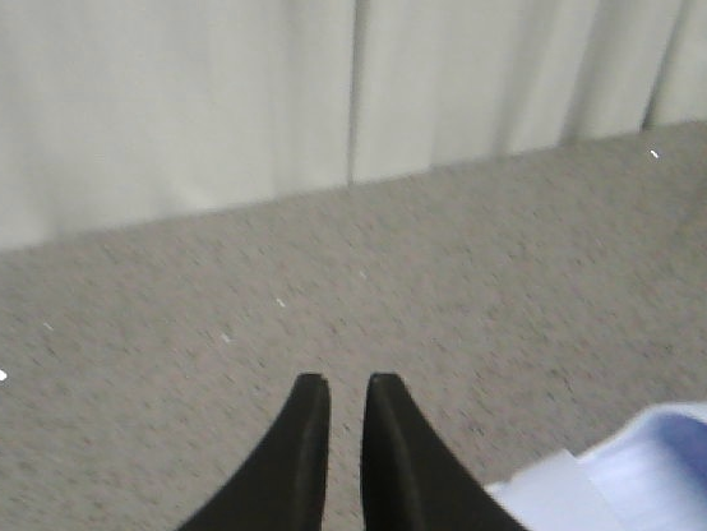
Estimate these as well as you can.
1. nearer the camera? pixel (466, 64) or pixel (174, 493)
pixel (174, 493)
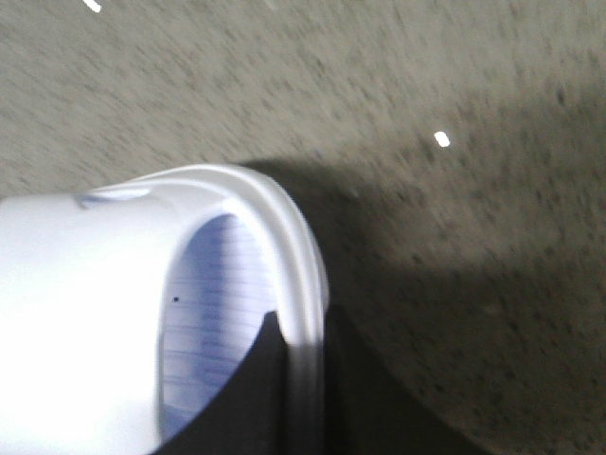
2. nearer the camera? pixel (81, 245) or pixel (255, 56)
pixel (81, 245)
